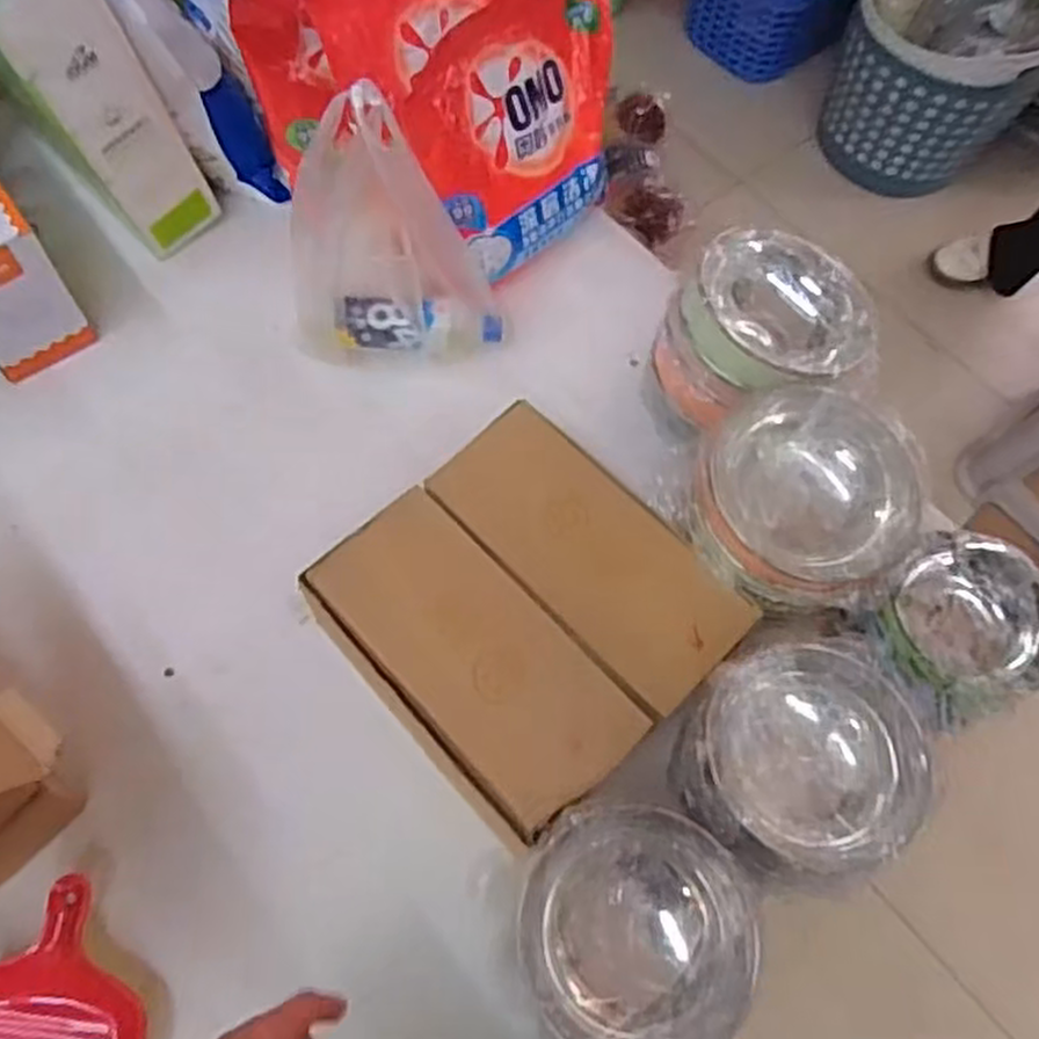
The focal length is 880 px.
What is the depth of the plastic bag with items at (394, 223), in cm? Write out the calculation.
Opposite edges: (352, 84), (456, 355)
True size ≈ 27.8 cm
Apparent size = √((456 - 352)² + (355 - 84)²) = 290 px
Distance = focal length × true size / apparent size = 880 × 27.8 / 290 = 84.4 cm
